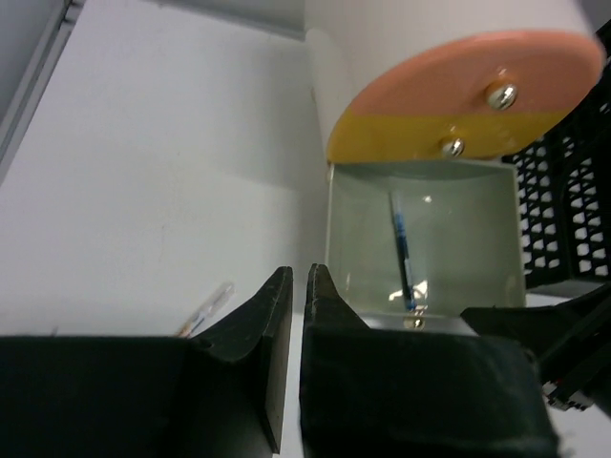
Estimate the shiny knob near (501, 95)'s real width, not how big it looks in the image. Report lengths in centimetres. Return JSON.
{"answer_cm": 2.3}
